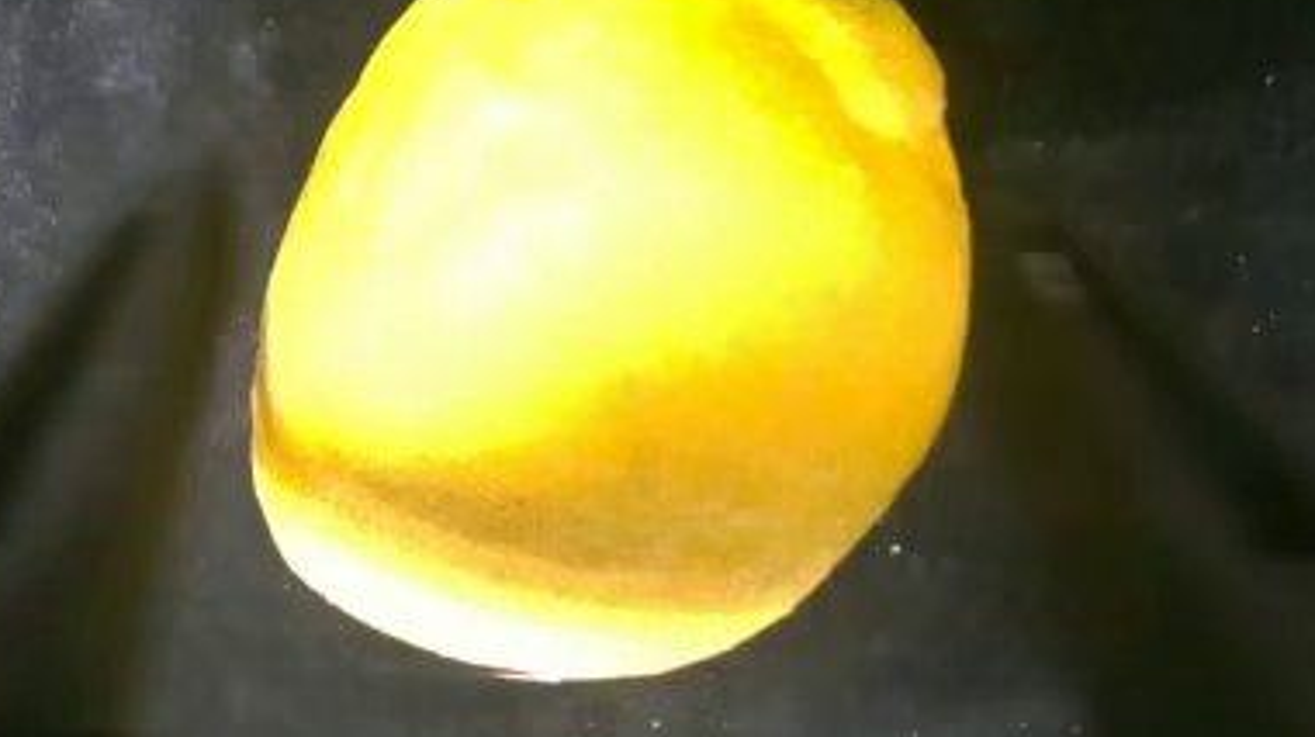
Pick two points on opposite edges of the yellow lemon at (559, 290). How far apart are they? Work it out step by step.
Physical size ≈ 6.0 cm
Edge pixels: (291, 214), (947, 400)
Apparent size = √((947 - 291)² + (400 - 214)²) = 682 px
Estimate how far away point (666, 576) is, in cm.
9.5
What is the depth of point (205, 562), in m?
0.192
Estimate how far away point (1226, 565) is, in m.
0.080
